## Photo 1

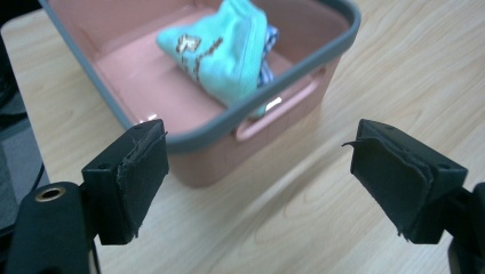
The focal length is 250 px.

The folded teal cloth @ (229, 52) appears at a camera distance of 23.0 centimeters.
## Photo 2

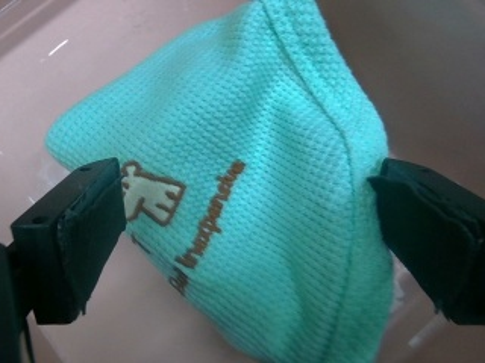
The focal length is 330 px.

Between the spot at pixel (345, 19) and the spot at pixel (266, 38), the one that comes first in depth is the spot at pixel (266, 38).
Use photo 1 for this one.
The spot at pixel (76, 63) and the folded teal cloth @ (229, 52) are 21.2 centimeters apart.
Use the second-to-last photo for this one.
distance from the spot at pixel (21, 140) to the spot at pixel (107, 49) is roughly 86.0 centimeters
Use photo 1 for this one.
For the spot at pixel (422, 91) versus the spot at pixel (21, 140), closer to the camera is the spot at pixel (422, 91).
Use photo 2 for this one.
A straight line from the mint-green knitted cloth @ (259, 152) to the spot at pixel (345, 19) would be 9.0 centimeters long.
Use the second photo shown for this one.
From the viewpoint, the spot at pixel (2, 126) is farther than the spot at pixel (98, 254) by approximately 7.3 centimeters.
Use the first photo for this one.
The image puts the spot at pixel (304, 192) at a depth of 20.7 centimeters.
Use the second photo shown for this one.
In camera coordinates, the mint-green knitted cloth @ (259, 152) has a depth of 11.0 centimeters.
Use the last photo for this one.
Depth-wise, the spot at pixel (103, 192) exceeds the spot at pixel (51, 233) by 2.2 centimeters.
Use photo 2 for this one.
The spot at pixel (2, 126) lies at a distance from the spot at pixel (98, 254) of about 11.8 centimeters.
